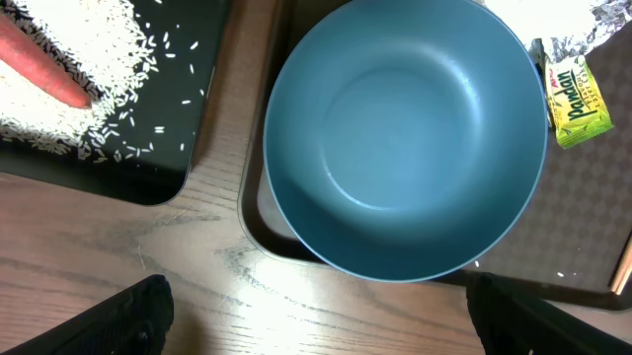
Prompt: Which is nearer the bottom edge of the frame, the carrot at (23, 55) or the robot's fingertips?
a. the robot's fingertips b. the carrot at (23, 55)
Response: a

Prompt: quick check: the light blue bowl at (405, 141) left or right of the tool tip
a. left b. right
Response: b

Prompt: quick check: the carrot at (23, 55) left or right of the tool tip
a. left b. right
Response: a

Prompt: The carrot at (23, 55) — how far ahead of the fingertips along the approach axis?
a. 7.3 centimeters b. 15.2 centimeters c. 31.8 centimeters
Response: b

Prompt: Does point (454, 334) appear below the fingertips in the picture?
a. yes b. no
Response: a

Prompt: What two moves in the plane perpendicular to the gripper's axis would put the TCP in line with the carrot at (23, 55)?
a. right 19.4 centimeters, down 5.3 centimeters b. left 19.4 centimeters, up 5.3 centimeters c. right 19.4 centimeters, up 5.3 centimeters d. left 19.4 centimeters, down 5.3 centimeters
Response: b

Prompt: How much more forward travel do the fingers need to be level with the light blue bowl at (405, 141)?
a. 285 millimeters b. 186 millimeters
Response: b

